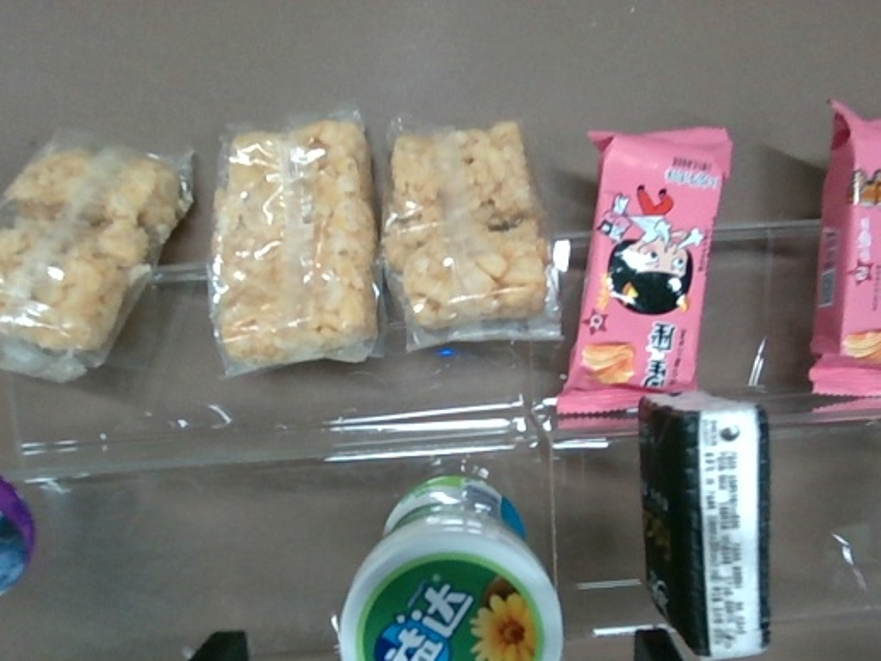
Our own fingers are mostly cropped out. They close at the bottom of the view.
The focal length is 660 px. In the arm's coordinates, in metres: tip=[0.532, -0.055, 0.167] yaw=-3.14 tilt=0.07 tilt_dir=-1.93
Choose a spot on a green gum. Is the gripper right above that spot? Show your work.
Green gum: pixel (449, 634)
Going straight down, the gripper lands at: (448, 632)
Error right in the image ≈ 0.000 m
Error up in the image ≈ 0.000 m
Image right, in the arm's axes = (cos(yaw), sin(yaw)) = (cos(-3.14), sin(-3.14)) = (-1.000, -0.002)
Image up, in the arm's axes = (-sin(yaw), cos(yaw)) = (0.002, -1.000)
Move = error right · image right + error up · image up = 0.000 · (-1.000, -0.002) + 0.000 · (0.002, -1.000) = (0.000, 0.000) m
Target = tip + move = (0.532, -0.055) + (0.000, 0.000) = (0.532, -0.055) m
Length of the move = √(0.000² + 0.000²) = 0.000 m
Lined up (within 0.02 m)? 0.000 < 0.02, so yes
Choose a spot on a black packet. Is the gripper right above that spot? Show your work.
Black packet: pixel (707, 521)
Going straight down, the gripper lands at: (448, 632)
Error right in the image ≈ 0.073 m
Error up in the image ≈ 0.019 m
Image right, in the arm's axes = (cos(yaw), sin(yaw)) = (cos(-3.14), sin(-3.14)) = (-1.000, -0.002)
Image up, in the arm's axes = (-sin(yaw), cos(yaw)) = (0.002, -1.000)
Move = error right · image right + error up · image up = 0.073 · (-1.000, -0.002) + 0.019 · (0.002, -1.000) = (-0.073, -0.019) m
Target = tip + move = (0.532, -0.055) + (-0.073, -0.019) = (0.459, -0.074) m
Length of the move = √((-0.073)² + (-0.019)²) = 0.075 m
Lined up (within 0.02 m)? 0.075 ≥ 0.02, so no
